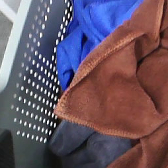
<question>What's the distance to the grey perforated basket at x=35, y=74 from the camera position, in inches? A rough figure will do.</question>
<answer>Approximately 14 in.</answer>
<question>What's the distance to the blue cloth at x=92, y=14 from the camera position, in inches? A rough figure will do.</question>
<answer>Approximately 14 in.</answer>
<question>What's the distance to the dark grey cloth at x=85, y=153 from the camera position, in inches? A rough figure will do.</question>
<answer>Approximately 14 in.</answer>
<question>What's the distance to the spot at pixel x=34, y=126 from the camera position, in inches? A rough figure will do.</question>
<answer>Approximately 14 in.</answer>
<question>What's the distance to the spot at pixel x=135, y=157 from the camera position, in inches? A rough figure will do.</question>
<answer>Approximately 11 in.</answer>
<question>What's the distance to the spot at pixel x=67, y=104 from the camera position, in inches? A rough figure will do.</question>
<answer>Approximately 10 in.</answer>
